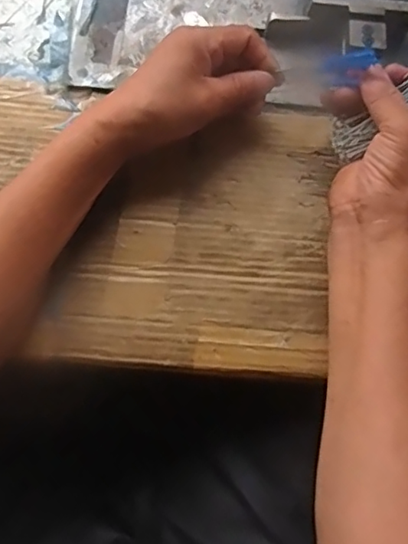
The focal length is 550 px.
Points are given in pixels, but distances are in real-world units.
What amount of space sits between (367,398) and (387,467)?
3.5 centimetres

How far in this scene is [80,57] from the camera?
449 millimetres

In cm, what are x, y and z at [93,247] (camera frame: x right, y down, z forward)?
(-8.5, -2.2, 43.2)

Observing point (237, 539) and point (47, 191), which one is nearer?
point (47, 191)

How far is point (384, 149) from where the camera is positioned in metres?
0.357

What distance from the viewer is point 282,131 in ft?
1.461

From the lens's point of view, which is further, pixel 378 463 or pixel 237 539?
pixel 237 539

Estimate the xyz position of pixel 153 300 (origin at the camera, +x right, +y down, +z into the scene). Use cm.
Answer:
(-3.8, 1.8, 43.1)

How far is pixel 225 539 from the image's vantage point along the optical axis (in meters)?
0.487

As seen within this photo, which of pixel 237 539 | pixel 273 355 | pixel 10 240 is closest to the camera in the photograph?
pixel 10 240

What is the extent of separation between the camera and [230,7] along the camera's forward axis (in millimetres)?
461

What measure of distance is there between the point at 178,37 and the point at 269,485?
1.184ft

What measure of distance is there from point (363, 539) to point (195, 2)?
412 millimetres

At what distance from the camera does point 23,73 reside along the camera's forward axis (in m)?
0.454

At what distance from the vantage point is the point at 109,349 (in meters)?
0.423

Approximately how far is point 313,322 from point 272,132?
0.503 feet

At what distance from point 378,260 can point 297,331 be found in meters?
0.098

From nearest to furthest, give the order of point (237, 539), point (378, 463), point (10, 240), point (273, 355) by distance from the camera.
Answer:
point (378, 463)
point (10, 240)
point (273, 355)
point (237, 539)

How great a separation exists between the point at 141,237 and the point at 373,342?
187 mm

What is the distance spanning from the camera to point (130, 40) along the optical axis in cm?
45.3

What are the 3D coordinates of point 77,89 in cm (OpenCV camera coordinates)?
(-10.7, -15.4, 44.5)

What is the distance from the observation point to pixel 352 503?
0.339 m

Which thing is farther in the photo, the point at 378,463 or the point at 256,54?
the point at 256,54
